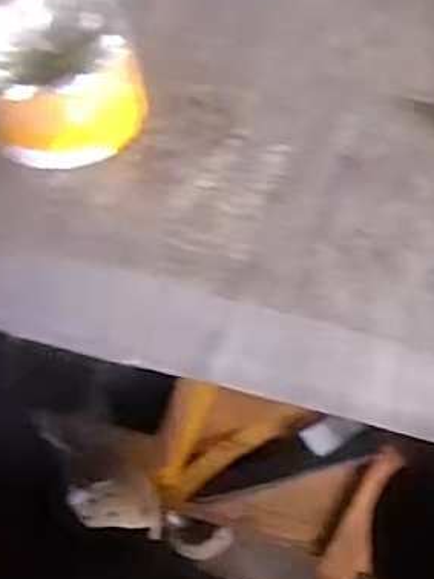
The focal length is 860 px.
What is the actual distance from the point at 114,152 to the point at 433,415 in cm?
22.2

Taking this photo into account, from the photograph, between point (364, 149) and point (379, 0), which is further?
point (379, 0)

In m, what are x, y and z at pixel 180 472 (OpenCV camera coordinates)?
(-0.046, 0.227, 1.056)

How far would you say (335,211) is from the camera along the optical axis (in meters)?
0.441

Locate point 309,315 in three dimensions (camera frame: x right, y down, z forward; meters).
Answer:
(0.044, 0.013, 0.409)

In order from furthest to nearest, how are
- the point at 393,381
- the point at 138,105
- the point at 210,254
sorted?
the point at 138,105, the point at 210,254, the point at 393,381

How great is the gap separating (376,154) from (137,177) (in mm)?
126

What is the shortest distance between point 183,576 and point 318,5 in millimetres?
367

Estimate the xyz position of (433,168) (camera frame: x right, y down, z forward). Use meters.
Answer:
(0.111, -0.061, 0.447)

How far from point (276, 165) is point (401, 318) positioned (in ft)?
0.380

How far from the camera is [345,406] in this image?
37.7 cm

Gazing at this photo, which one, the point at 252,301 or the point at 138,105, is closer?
the point at 252,301

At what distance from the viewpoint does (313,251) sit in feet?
1.408

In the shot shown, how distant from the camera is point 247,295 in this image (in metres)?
0.417

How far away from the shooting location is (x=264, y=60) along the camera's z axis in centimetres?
51.8

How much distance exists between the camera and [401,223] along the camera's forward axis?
0.430 metres

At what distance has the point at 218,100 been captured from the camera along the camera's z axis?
50.3 cm

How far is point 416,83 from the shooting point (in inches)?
18.96

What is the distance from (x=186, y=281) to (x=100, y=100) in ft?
0.348

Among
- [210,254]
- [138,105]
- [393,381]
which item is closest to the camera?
[393,381]

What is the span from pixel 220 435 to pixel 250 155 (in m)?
0.659

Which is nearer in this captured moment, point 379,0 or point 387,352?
point 387,352

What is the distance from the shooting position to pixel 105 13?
484 millimetres
